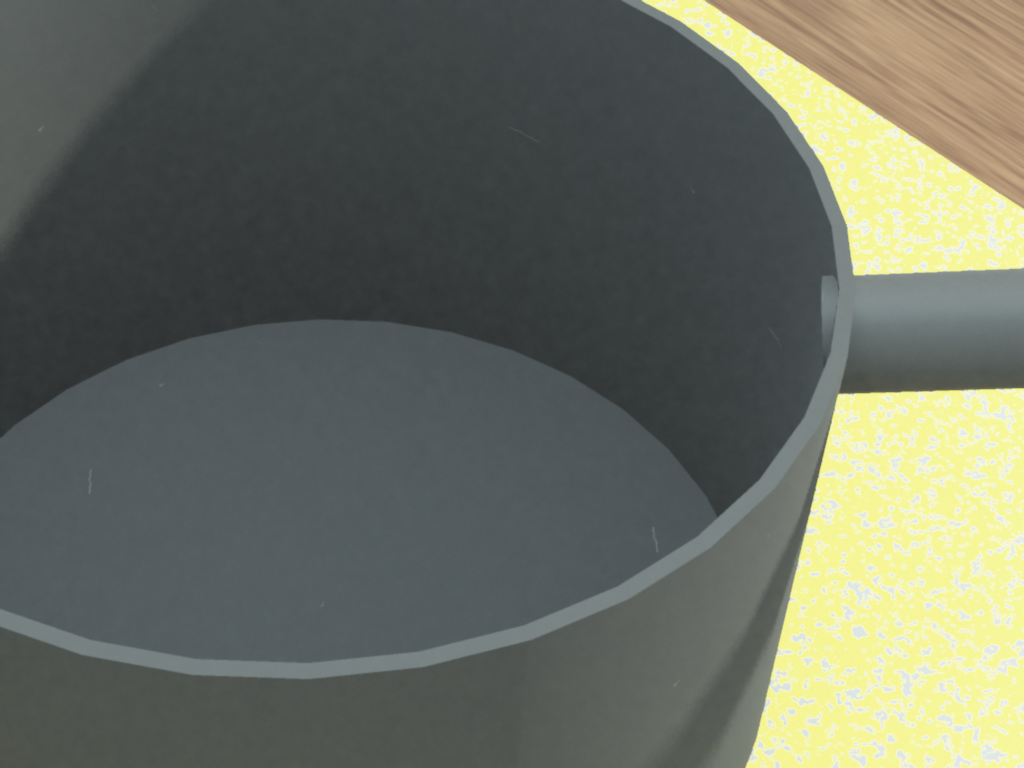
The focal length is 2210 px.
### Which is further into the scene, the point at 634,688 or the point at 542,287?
point at 542,287

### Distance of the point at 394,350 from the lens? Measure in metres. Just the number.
0.540

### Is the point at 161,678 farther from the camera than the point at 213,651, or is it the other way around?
point at 213,651

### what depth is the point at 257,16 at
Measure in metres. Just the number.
0.483

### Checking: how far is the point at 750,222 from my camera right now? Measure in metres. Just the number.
0.453

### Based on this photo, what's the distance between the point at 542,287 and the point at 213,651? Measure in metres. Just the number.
0.118

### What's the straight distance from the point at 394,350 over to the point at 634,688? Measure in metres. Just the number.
0.189

